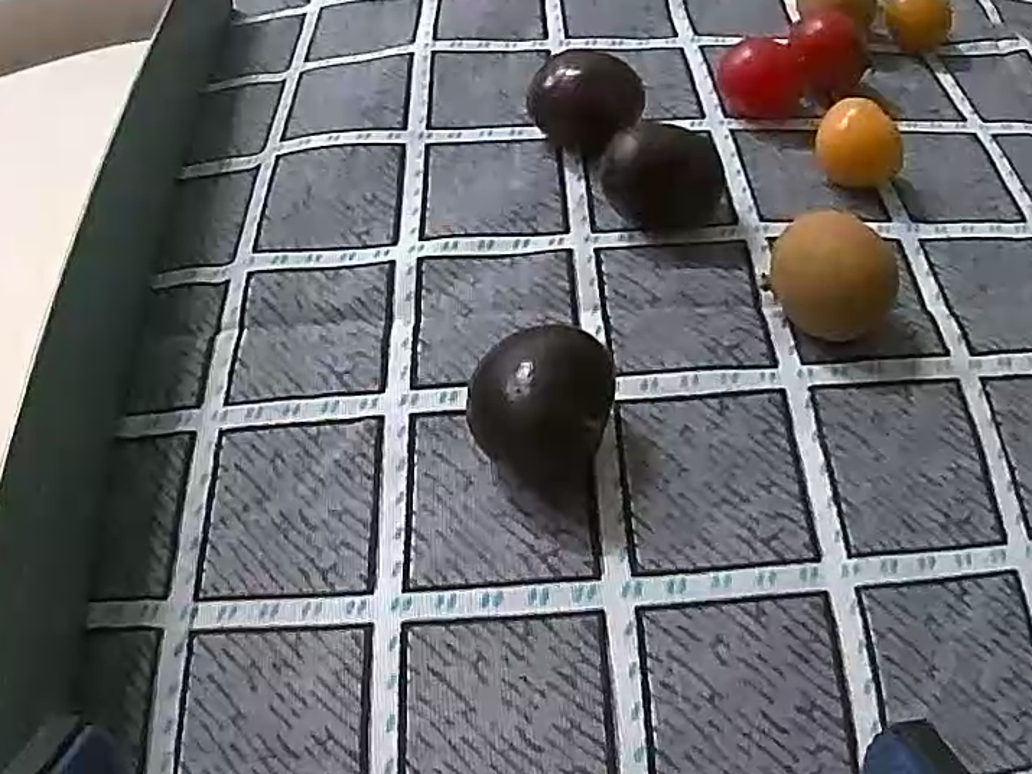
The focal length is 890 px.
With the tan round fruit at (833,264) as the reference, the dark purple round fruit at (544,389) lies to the left in the picture.
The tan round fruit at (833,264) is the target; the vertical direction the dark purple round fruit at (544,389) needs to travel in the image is up.
